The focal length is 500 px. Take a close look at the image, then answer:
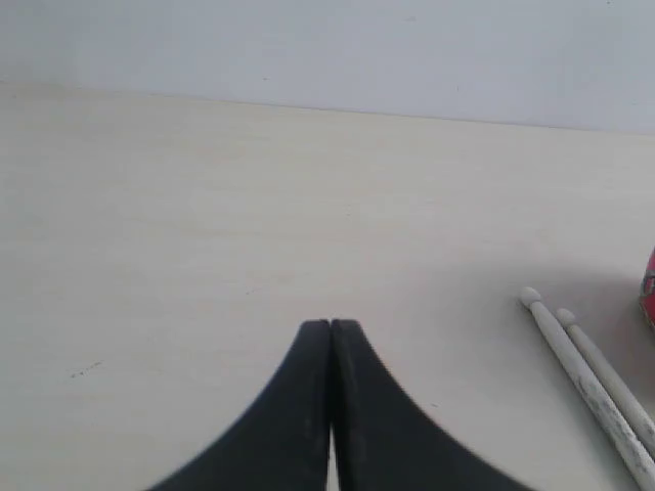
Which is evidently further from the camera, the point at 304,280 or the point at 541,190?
the point at 541,190

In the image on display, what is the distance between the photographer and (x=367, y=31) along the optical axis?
2.027ft

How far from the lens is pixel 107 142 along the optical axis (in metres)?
0.538

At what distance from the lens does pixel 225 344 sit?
33.4 cm

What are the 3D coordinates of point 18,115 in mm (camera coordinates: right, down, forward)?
(-341, -120, 567)

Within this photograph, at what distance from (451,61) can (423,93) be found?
52 mm

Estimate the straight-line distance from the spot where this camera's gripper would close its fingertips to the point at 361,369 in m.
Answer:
0.030

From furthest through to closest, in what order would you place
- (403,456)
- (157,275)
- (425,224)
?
1. (425,224)
2. (157,275)
3. (403,456)

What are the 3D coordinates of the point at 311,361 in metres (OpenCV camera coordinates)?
(-0.003, 0.026, 0.094)

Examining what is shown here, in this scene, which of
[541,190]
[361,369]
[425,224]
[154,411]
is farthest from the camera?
[541,190]

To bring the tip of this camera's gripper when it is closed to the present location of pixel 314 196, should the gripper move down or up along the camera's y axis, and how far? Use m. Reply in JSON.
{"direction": "up", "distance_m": 0.057}

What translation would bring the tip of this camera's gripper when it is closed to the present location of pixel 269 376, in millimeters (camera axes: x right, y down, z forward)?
(-37, 65, 196)

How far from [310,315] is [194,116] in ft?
1.154

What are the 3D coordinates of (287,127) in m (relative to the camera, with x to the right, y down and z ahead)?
(-0.047, -0.117, 0.617)

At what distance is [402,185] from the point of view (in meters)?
0.530

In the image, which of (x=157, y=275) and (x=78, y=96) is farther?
(x=78, y=96)

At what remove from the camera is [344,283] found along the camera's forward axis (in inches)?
15.53

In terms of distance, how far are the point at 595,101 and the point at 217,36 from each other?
1.655 feet

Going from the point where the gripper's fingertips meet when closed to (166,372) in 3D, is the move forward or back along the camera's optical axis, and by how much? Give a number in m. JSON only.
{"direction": "forward", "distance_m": 0.192}

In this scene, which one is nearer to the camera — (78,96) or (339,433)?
(339,433)

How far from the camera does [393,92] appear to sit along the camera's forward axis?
66.8cm

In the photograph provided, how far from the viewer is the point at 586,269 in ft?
1.455

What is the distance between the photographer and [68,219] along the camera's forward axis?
424mm

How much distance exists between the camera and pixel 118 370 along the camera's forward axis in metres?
0.310

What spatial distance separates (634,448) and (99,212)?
0.426 meters

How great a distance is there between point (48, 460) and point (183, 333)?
102 mm

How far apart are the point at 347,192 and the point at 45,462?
0.333 metres
